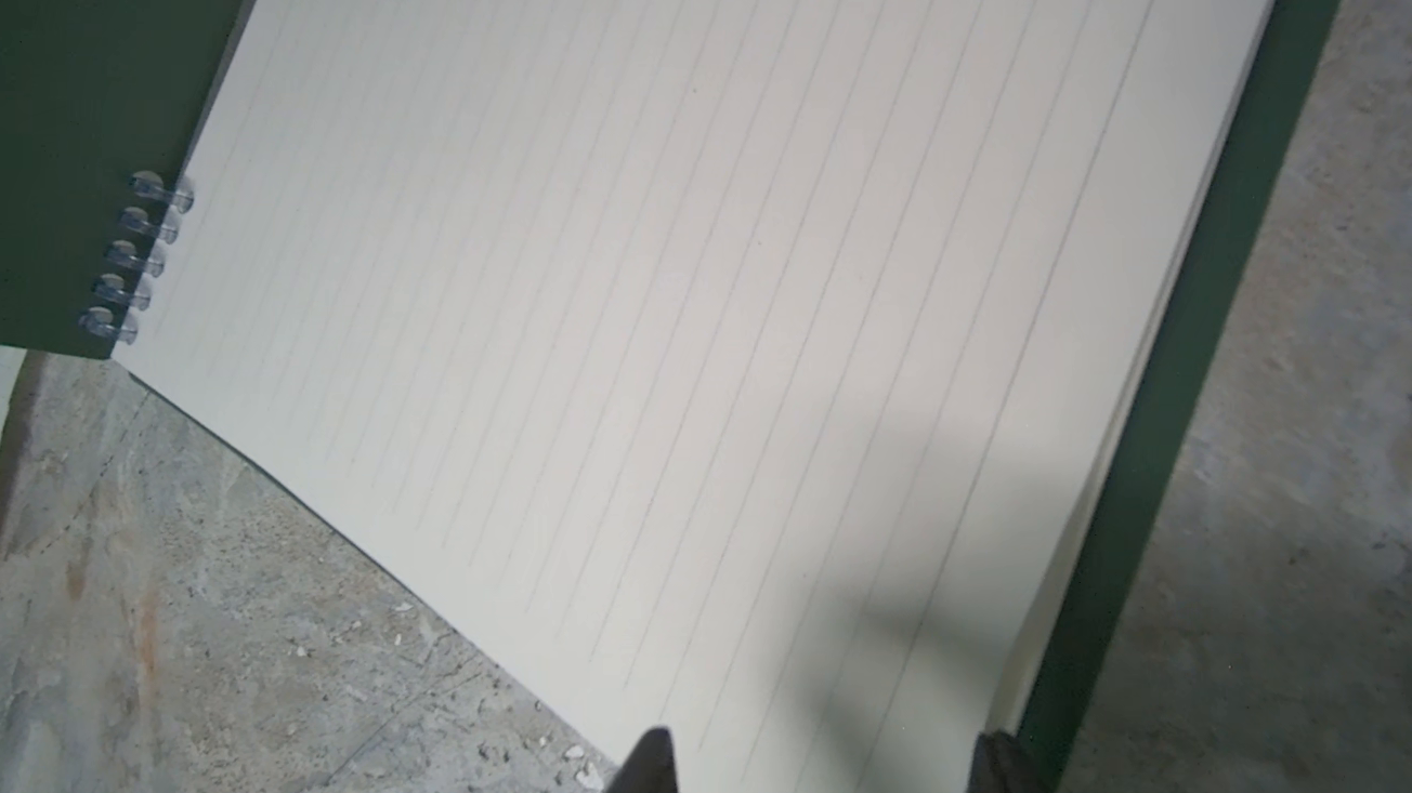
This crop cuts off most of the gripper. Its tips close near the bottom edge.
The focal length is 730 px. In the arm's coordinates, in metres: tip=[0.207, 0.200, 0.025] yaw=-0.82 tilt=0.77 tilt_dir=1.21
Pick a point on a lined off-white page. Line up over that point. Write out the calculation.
Lined off-white page: at (719, 117)
Going straight down, the gripper lands at: (873, 732)
Gap right in the picture ≈ -0.029 m
Gap up in the picture ≈ 0.104 m
Picture right, in the arm's axes = (cos(yaw), sin(yaw)) = (cos(-0.82), sin(-0.82)) = (0.682, -0.731)
Picture up, in the arm's axes = (-sin(yaw), cos(yaw)) = (0.731, 0.682)
Move = gap right · picture right + gap up · picture up = -0.029 · (0.682, -0.731) + 0.104 · (0.731, 0.682) = (0.056, 0.092) m
Target = tip + move = (0.207, 0.200) + (0.056, 0.092) = (0.263, 0.292) m
Distance to move = √(0.056² + 0.092²) = 0.108 m
Lined up to begin with (within 0.02 m)? 0.108 ≥ 0.02, so no
